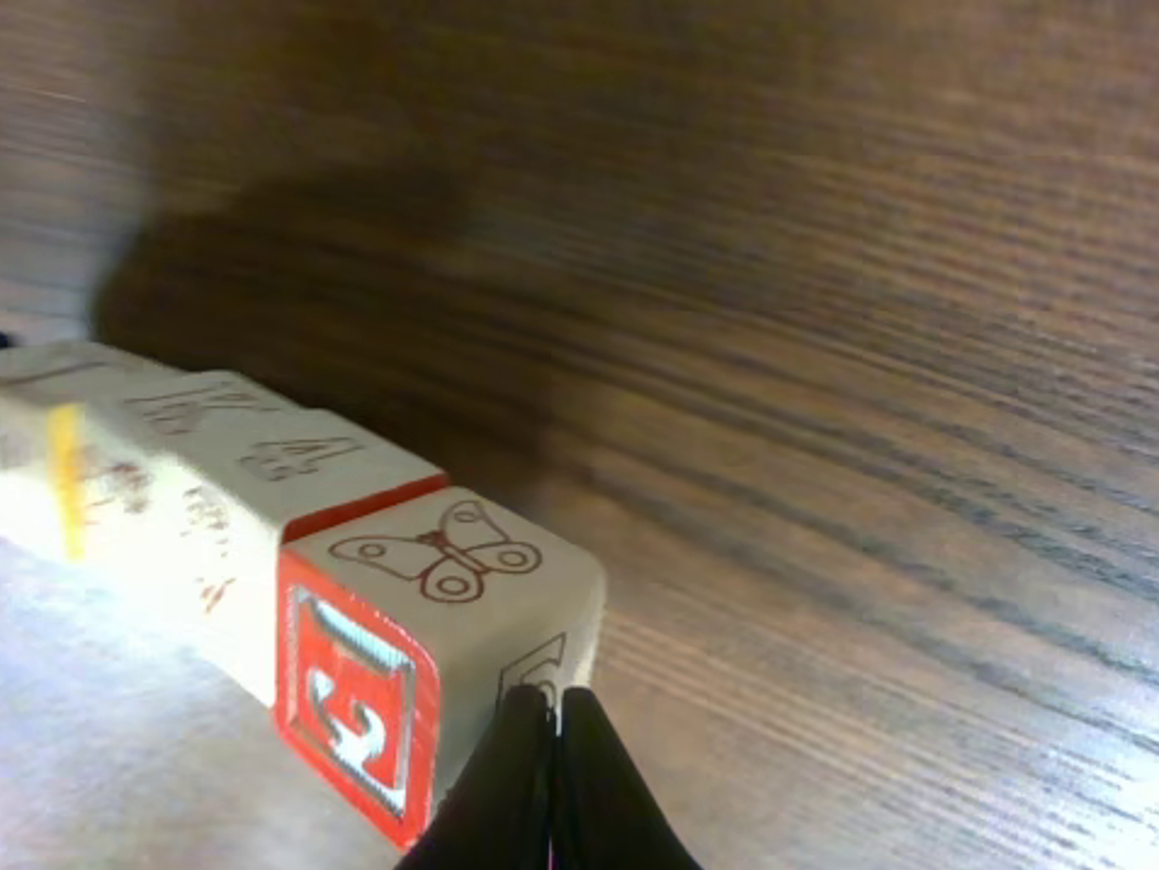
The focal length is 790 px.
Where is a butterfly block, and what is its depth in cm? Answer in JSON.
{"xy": [441, 599], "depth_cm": 9.2}
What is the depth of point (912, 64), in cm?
9.8
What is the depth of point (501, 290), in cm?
12.7
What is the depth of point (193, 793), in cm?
19.5
